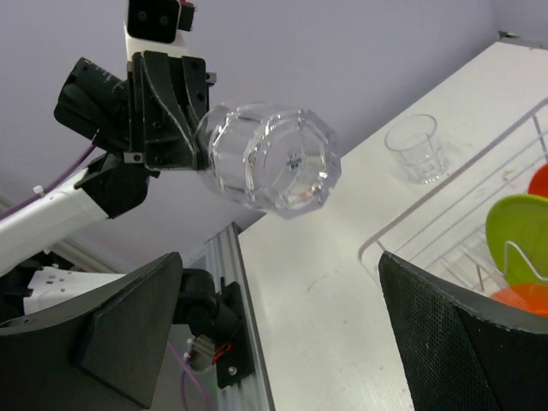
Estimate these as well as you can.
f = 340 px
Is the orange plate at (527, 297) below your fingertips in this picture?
Yes

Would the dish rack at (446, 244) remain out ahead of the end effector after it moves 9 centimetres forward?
Yes

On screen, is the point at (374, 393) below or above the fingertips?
Below

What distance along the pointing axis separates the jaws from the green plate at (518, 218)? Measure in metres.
~0.125 metres

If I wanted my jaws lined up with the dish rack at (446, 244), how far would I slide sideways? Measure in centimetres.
23.7 centimetres right

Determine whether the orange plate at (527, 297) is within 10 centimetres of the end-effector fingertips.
No

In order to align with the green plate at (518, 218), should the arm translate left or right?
Right

